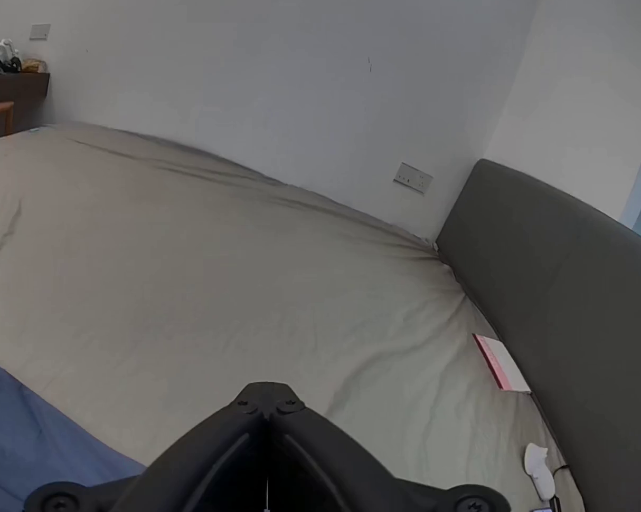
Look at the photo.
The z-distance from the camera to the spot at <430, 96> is 120 cm.
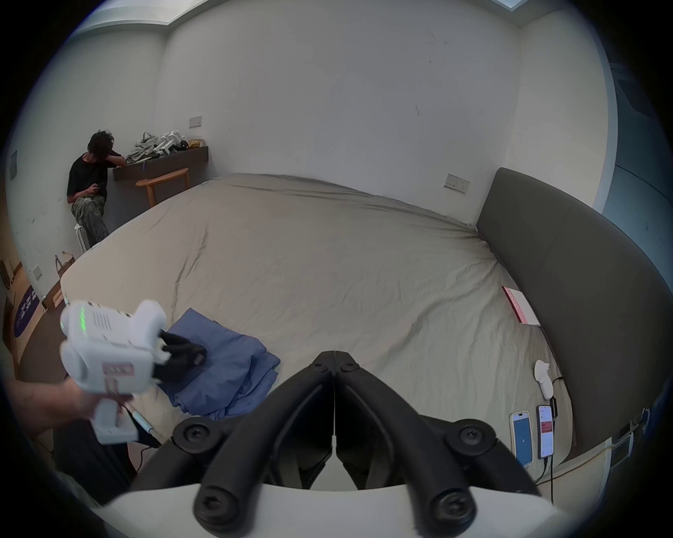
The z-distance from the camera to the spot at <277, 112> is 109 cm.
